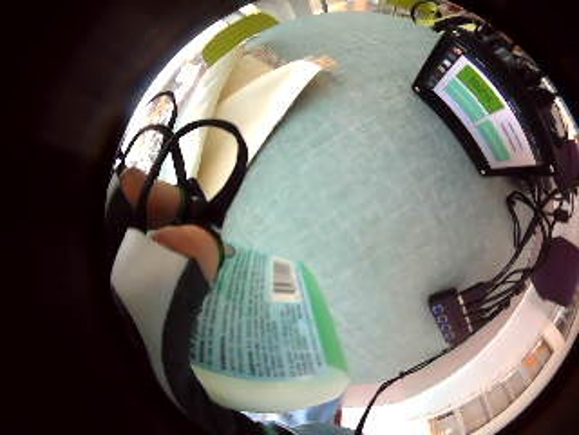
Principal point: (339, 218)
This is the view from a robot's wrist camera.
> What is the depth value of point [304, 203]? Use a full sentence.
Relative to the camera, point [304, 203] sits at a depth of 143 mm.
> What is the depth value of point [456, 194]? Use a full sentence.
Relative to the camera, point [456, 194] sits at a depth of 125 mm.
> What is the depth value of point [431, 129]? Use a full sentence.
Relative to the camera, point [431, 129] sits at a depth of 115 mm.
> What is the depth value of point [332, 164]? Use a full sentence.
Relative to the camera, point [332, 164] sits at a depth of 134 mm.
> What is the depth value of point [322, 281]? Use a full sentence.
Relative to the camera, point [322, 281] sits at a depth of 157 mm.
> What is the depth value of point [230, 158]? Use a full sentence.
Relative to the camera, point [230, 158] sits at a depth of 134 mm.
